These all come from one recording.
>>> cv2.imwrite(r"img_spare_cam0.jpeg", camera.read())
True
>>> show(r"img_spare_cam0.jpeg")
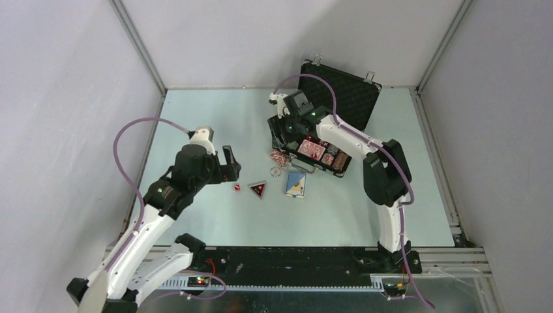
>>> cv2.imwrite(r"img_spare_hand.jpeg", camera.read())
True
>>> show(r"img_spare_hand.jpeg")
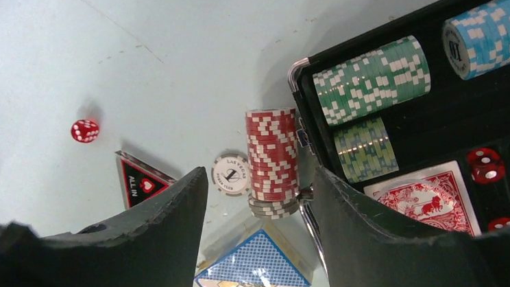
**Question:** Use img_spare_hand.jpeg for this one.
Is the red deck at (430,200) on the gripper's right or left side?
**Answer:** Right

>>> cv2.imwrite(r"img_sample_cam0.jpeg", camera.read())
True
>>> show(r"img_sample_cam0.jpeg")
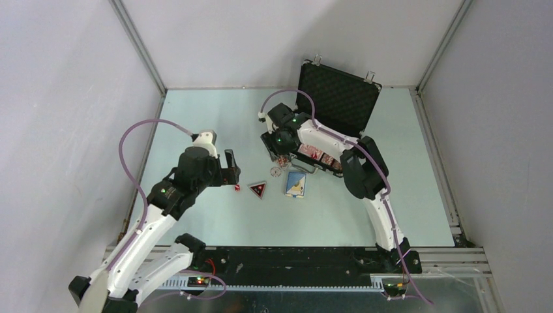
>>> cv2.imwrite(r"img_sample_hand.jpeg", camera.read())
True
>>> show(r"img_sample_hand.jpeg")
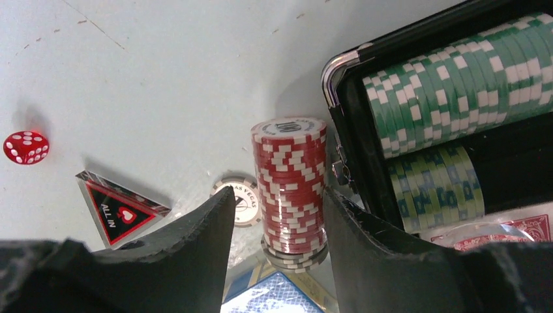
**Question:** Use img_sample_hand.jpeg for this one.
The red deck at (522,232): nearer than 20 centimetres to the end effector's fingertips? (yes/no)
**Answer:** Yes

